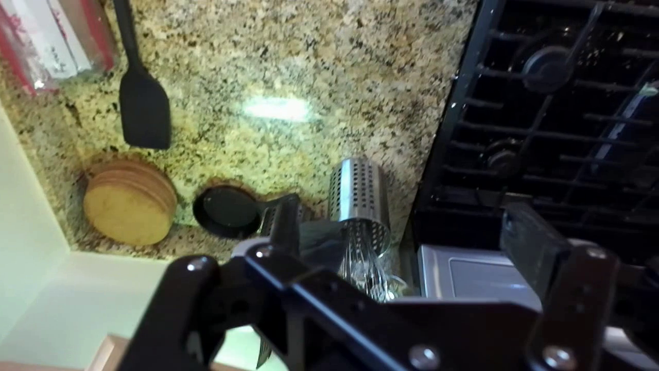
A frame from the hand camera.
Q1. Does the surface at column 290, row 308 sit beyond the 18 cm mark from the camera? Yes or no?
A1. No

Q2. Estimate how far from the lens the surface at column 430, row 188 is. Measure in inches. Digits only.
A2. 32.1

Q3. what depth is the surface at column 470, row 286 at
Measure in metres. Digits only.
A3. 0.723

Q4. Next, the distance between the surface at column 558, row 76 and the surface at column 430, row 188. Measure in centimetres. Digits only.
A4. 31.0

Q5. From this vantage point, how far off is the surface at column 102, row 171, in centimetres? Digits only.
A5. 81.6

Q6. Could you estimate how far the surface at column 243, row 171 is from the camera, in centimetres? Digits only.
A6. 83.4

